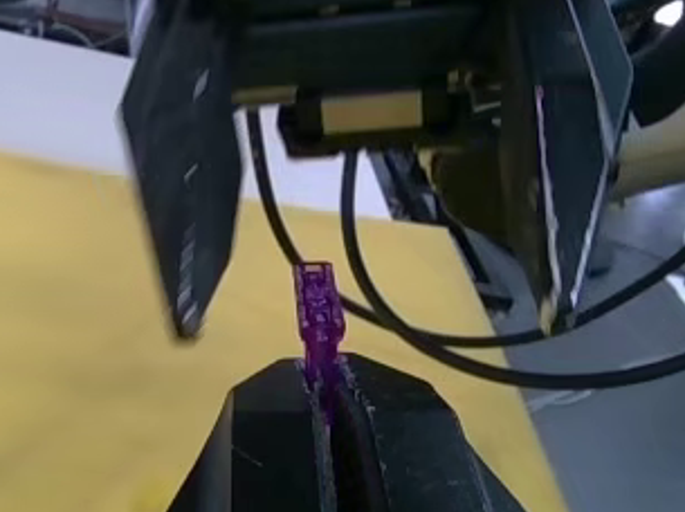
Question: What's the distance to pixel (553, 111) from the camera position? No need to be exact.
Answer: 5 inches

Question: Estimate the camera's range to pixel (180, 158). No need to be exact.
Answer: 5 inches

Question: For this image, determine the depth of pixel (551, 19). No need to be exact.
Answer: 6 inches

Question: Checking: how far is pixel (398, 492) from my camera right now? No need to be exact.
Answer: 3 inches

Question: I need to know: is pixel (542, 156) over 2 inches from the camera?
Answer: yes

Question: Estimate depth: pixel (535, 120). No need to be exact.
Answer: 5 inches

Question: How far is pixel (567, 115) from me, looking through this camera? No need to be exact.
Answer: 5 inches

